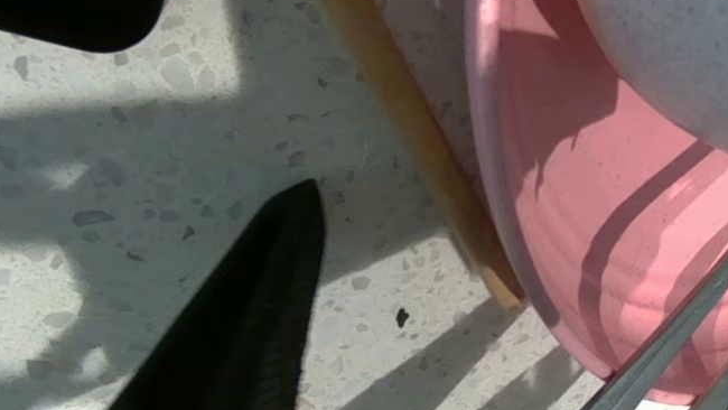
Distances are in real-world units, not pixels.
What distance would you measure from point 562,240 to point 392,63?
5.4cm

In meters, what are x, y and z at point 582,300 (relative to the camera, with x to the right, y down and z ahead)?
(0.047, 0.021, 0.151)

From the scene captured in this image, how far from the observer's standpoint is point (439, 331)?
157 mm

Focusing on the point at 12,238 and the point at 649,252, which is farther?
the point at 649,252

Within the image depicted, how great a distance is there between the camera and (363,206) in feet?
0.448

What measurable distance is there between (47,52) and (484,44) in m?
0.060

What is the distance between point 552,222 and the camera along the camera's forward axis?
146 mm

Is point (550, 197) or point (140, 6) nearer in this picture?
point (140, 6)

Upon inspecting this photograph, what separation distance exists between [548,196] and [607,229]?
23mm

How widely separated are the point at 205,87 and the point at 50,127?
2.2 cm

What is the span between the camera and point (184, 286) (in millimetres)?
129

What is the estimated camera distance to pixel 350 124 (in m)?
0.129

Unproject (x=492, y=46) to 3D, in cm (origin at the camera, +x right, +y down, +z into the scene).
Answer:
(1.8, -2.2, 10.3)

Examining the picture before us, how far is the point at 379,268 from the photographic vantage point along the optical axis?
144 mm

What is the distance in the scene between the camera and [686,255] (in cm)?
17.3

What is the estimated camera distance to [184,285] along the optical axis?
0.129 m
